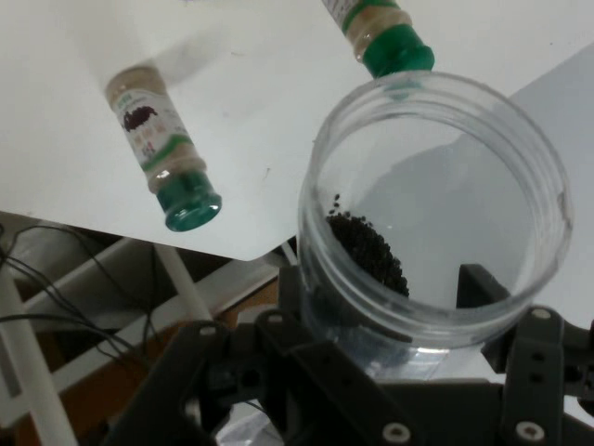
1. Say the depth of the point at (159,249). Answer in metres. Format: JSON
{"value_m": 1.277}
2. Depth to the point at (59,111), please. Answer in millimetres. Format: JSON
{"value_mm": 359}
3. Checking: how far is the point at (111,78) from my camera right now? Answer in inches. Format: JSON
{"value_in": 14.0}
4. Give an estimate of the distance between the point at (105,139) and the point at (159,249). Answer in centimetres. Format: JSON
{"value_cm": 89.6}
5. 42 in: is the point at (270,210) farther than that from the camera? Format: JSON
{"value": false}
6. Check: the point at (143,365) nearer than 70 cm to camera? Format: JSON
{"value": false}
